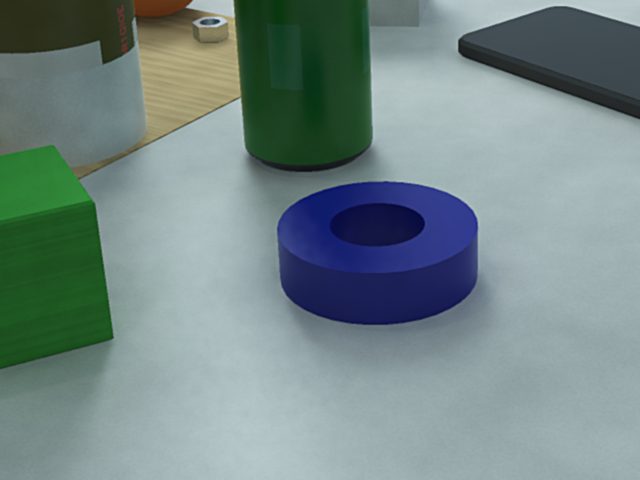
viewer distance to the surface at (312, 371) (m): 0.396
the nut at (210, 29) observed depth (m): 0.661
further back: the surface at (87, 231) or the surface at (24, 26): surface at (24, 26)
the surface at (253, 200) depth (from camera) (m): 0.502
the surface at (338, 59) distance from lens (m): 0.501
farther from camera (the surface at (337, 124) vs the surface at (409, 370)): surface at (337, 124)
the surface at (312, 371)–the nut at (210, 29) distance (m): 0.307
